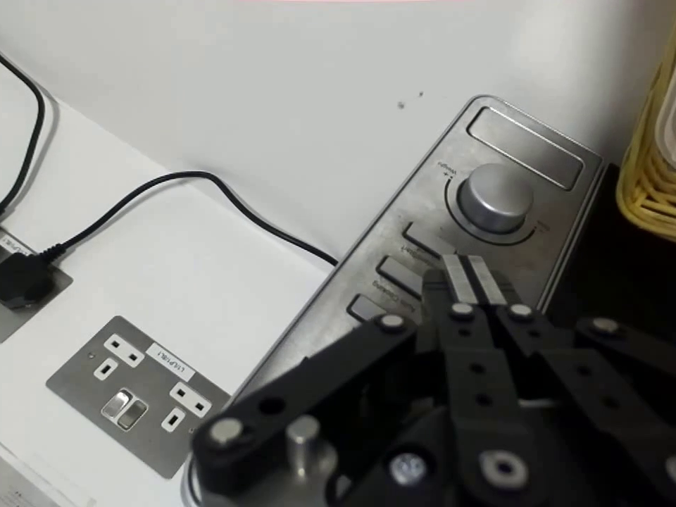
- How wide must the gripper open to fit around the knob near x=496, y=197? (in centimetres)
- 3.1 centimeters
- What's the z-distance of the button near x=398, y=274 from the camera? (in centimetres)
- 19.4 centimeters
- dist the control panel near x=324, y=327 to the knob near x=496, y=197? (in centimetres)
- 9.7 centimeters
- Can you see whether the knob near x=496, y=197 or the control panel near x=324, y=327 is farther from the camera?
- the knob
